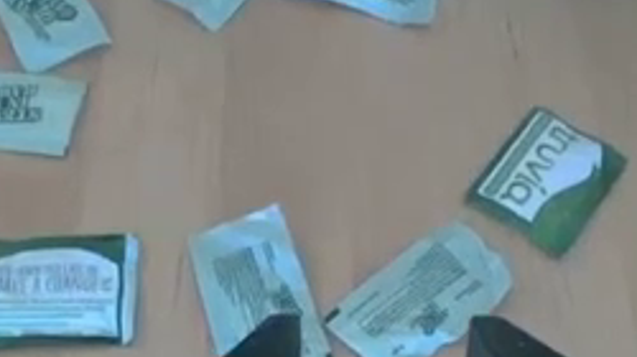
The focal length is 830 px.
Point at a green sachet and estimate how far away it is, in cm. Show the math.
Pixel: (551, 174)
Endpoints: (501, 148), (594, 211)
Span in the image = √((594 - 501)² + (211 - 148)²) = 112 px
Actual span ≈ 4.0 cm
Depth = focal length · actual span / span in the image = 830 · 4.0 / 112 = 29.6 cm
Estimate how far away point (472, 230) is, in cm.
28.9
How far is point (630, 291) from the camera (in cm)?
28.0
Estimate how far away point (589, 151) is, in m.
0.305
